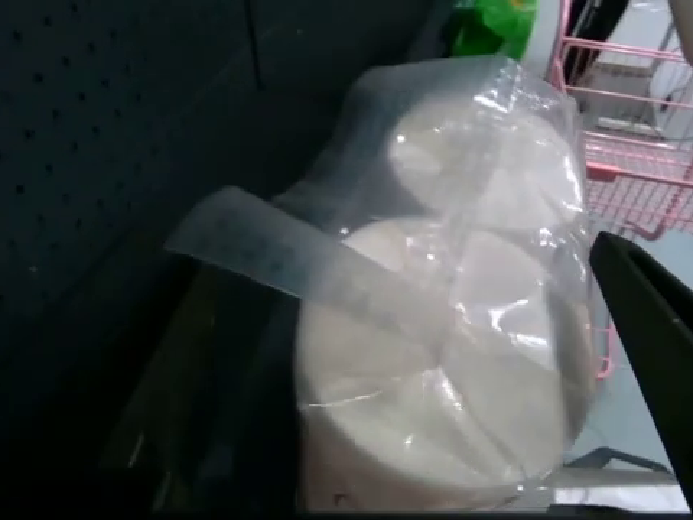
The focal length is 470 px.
(1) Checking: how far is pixel (x=20, y=185) from my camera right now? Report lengths in inches.
Solution: 12.7
(2) Checking: how far is pixel (x=169, y=148) from my camera right now? Report lengths in inches.
Solution: 17.7
(3) Checking: how far is pixel (x=227, y=132) from my camera right now? Report lengths in inches.
Solution: 20.6
